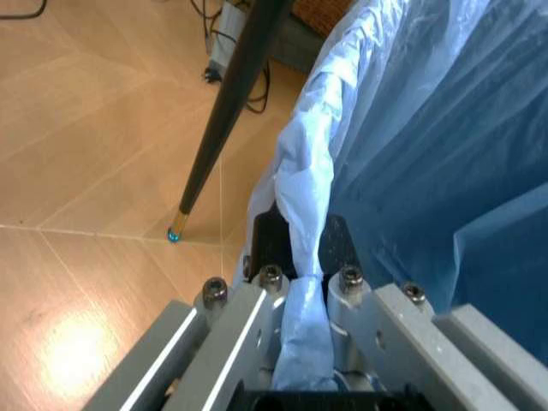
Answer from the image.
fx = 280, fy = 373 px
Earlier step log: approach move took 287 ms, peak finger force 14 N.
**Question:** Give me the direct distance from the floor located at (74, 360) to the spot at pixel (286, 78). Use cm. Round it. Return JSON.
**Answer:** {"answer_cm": 93}

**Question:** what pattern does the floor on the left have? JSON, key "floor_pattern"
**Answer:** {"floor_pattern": "wood grain with thin seam lines"}

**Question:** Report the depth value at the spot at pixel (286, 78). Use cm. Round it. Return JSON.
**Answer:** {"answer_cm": 109}

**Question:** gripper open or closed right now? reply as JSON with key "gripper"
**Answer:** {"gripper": "closed"}

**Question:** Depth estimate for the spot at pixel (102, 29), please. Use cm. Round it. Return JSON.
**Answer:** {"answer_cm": 80}

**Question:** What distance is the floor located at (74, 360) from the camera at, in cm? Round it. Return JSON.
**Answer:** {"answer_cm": 53}

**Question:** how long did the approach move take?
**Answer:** 287 ms

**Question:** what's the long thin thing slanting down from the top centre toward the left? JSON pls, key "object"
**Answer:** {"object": "dark pole or leg with a shiny tip"}

